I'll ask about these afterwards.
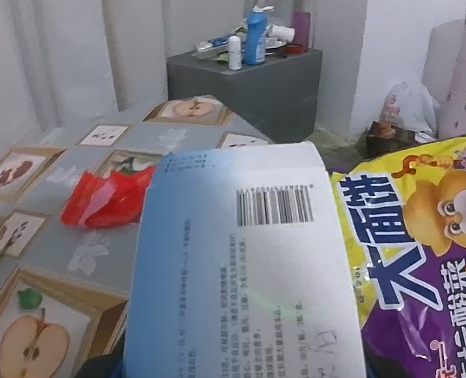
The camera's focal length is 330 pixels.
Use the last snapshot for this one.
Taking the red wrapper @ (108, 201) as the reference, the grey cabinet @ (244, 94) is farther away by 0.699 m.
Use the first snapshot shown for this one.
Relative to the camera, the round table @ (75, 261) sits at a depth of 0.270 m.
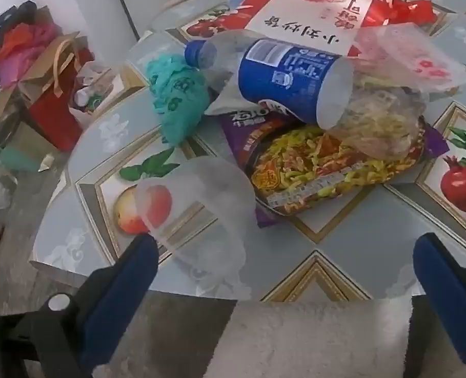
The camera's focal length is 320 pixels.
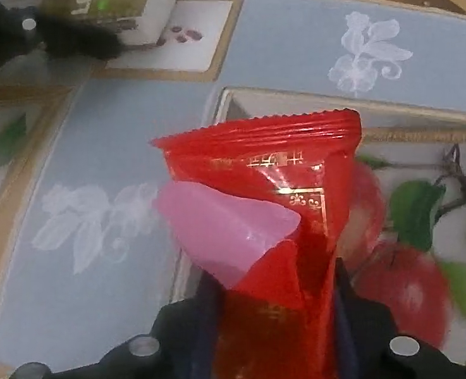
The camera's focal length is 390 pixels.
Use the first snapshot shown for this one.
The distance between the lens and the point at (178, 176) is 0.136 m.
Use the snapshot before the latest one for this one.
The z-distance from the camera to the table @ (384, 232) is 0.209 m.
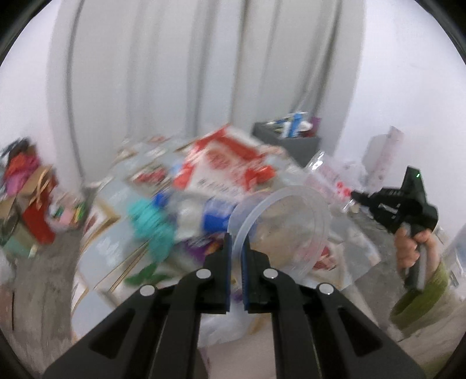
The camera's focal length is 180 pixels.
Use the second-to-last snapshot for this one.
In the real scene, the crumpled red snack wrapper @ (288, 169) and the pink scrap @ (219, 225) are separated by 0.025 m, point to point.
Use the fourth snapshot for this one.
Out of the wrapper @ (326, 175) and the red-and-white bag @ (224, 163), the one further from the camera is the red-and-white bag.
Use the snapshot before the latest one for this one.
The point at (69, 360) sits 0.128 m from the camera.
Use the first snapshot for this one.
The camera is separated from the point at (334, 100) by 1.386 m.
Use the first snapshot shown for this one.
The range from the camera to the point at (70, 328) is 0.214 m.
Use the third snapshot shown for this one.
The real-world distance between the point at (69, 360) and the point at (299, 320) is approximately 0.090 m.
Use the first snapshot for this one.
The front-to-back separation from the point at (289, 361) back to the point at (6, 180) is 0.307 m.
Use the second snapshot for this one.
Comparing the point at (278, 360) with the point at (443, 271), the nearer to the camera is the point at (443, 271).
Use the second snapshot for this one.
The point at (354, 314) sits 0.198 m from the camera.
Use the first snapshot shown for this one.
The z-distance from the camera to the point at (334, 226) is 0.113 m.
